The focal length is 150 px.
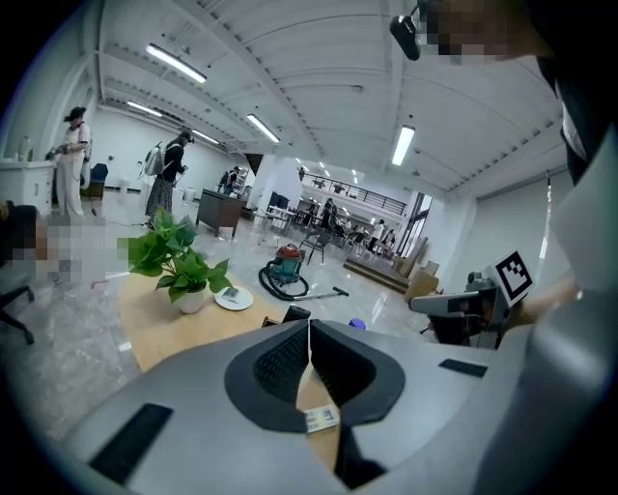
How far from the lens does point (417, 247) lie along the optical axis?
3629 millimetres

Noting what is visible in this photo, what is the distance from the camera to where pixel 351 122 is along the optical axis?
2189 millimetres

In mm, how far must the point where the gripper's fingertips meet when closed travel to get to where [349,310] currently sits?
1785

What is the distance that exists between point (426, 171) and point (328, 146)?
252.9 cm

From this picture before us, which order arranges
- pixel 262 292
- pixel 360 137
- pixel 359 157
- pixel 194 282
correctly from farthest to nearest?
pixel 359 157 → pixel 360 137 → pixel 262 292 → pixel 194 282

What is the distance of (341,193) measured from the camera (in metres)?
5.403

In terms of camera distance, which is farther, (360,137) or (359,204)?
(359,204)

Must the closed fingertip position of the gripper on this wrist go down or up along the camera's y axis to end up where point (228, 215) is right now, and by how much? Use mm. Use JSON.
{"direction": "up", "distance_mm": 677}

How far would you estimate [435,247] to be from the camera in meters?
3.068

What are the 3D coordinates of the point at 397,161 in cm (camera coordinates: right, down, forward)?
(178.6, -174.6, 237.2)

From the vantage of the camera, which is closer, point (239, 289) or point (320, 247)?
point (239, 289)

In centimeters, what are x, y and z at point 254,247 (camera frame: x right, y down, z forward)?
(-98.8, -5.5, 265.2)

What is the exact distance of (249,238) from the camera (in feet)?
10.062

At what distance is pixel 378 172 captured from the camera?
11.381 ft

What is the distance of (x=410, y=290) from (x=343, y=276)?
1.532 meters

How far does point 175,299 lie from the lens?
29.7 centimetres

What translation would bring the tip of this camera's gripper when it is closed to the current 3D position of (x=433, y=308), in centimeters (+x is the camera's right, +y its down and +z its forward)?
(16.7, 2.9, 4.8)

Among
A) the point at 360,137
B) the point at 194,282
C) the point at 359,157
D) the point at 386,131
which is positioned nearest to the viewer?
the point at 194,282

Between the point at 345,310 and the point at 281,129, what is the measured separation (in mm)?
4357

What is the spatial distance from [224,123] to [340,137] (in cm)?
351.1

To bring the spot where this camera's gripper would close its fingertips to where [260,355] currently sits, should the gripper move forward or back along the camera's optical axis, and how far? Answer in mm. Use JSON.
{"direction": "back", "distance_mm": 48}

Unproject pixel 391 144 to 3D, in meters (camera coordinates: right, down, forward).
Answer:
(1.598, -1.999, 2.190)

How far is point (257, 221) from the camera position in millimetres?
4840

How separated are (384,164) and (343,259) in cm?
269.0

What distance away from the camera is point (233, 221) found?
2.572 meters

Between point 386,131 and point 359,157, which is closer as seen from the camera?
point 386,131

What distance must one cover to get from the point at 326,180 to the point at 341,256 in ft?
10.459
